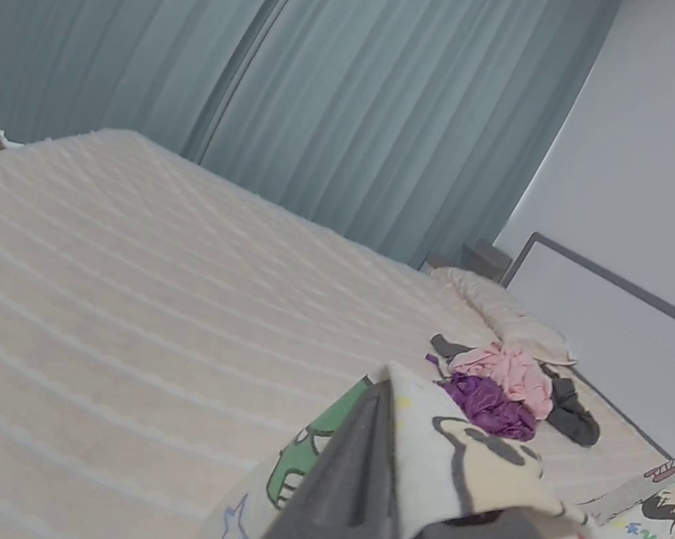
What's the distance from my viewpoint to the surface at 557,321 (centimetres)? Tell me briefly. The surface at 557,321 lies at roughly 141.1 cm from the camera.
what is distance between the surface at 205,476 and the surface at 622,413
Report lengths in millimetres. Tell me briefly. Measured point to point, the surface at 205,476 and the surface at 622,413 are 1356 mm apart.
